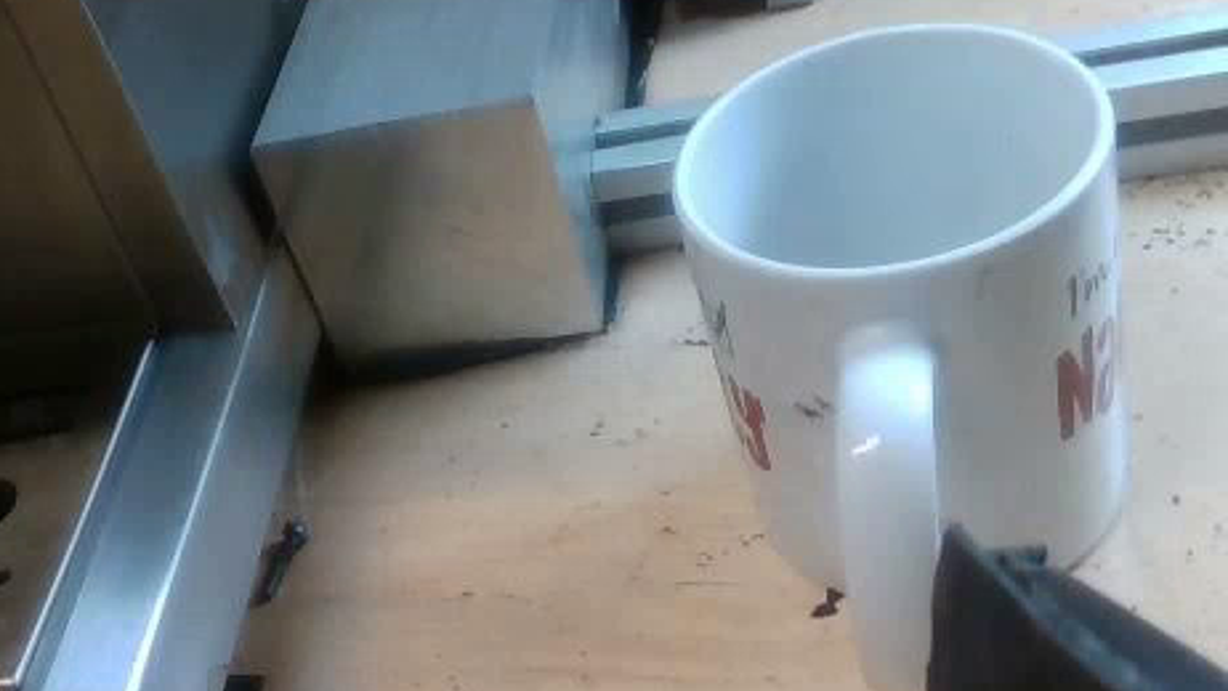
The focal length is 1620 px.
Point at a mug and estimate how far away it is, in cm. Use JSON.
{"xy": [894, 197], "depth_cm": 36.2}
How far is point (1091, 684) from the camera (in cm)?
8.6
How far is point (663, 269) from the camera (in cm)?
46.3
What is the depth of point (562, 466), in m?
0.417
